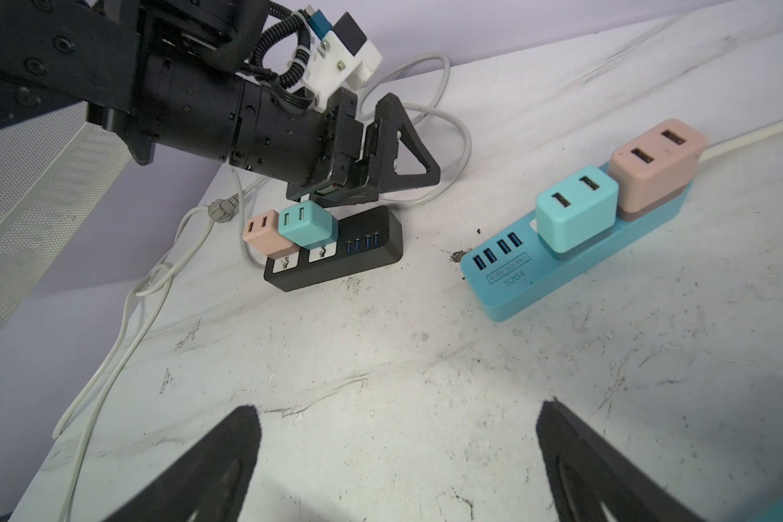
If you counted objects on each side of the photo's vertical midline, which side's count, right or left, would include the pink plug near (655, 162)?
Right
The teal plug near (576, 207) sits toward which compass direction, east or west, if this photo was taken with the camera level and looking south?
West
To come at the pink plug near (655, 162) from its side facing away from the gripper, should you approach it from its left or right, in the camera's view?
Right
